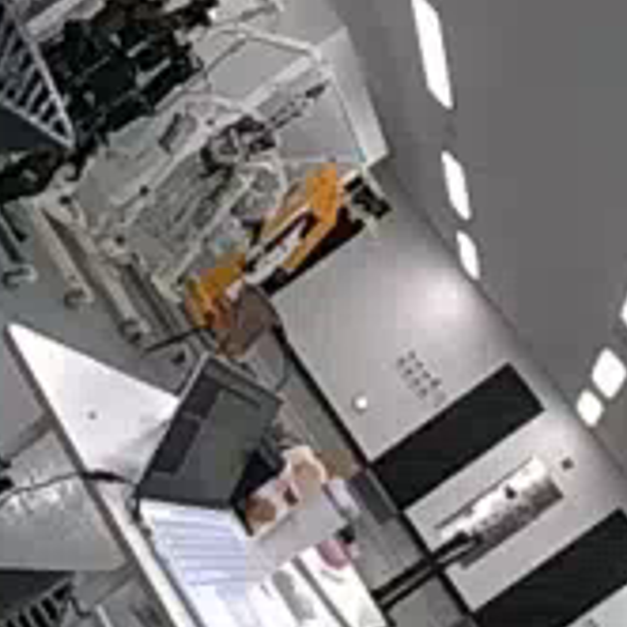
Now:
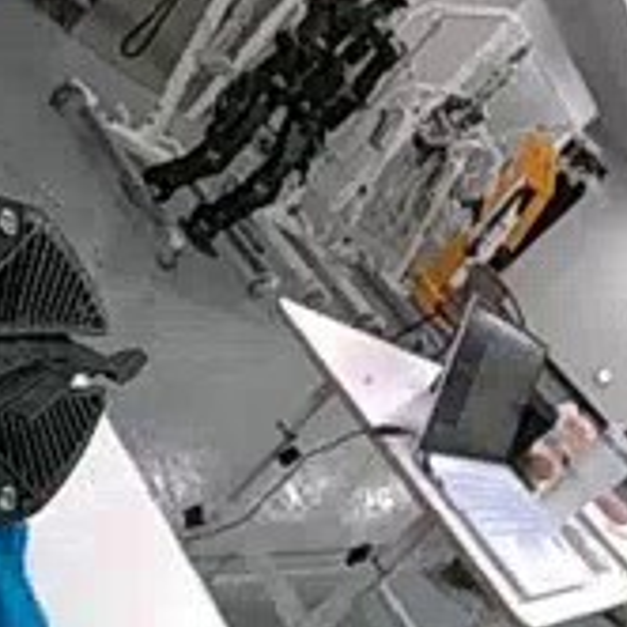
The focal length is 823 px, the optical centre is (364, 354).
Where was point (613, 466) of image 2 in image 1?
[330, 518]
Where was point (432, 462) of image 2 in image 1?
[143, 510]
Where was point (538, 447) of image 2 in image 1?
[263, 491]
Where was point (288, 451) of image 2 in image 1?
[0, 480]
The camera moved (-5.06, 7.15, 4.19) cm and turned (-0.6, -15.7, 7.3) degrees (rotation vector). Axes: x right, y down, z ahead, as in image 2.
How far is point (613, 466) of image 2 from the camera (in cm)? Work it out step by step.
Same point in image 1: (330, 518)
Lens distortion: small
Without the rotation = (330, 518) rotated by (0.6, 15.7, -7.3) degrees = (580, 502)
Disparity in y = 502 − 466 = 36 px
Pixels from centre = 502 − 354 = 148 px
Depth = (focal length × move down − pixels from centre × move ahead) / disparity = (823 × 7.15 − 148 × 4.19) / 36 = (5884.45 − 620.12) / 36 = 5264.33 / 36 = 146.2 cm
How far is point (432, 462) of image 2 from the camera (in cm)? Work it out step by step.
Same point in image 1: (143, 510)
Lens distortion: small
Without the rotation = (143, 510) rotated by (0.6, 15.7, -7.3) degrees = (393, 508)
Disparity in y = 508 − 462 = 46 px
Pixels from centre = 508 − 354 = 154 px
Depth = (focal length × move down − pixels from centre × move ahead) / disparity = (823 × 7.15 − 154 × 4.19) / 46 = (5884.45 − 645.26) / 46 = 5239.19 / 46 = 113.9 cm
